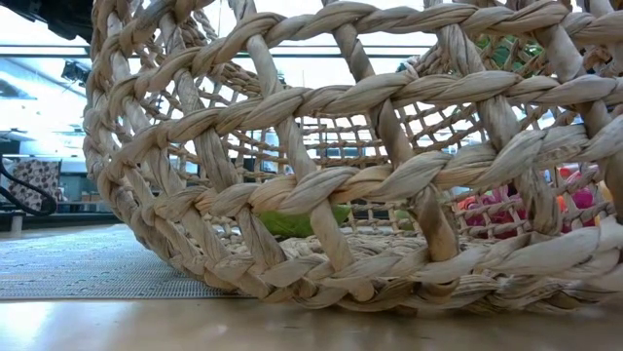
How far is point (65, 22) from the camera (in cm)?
31.0
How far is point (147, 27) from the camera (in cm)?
33.9
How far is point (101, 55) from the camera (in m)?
0.399
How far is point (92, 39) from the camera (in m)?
0.354
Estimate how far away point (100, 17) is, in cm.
32.6
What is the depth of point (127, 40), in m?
0.352
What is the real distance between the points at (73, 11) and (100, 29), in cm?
2.7
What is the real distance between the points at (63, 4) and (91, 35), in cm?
5.4
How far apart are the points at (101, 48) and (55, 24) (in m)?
0.044
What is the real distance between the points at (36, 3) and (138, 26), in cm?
9.4
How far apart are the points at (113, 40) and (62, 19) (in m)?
0.051
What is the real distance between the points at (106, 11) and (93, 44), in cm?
5.3
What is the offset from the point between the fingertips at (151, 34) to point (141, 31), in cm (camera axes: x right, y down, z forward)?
-0.5, 0.2, -1.1
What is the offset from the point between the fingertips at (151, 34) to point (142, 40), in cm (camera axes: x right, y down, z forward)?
-1.2, 0.5, 0.4
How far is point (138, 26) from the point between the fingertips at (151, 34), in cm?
1.5
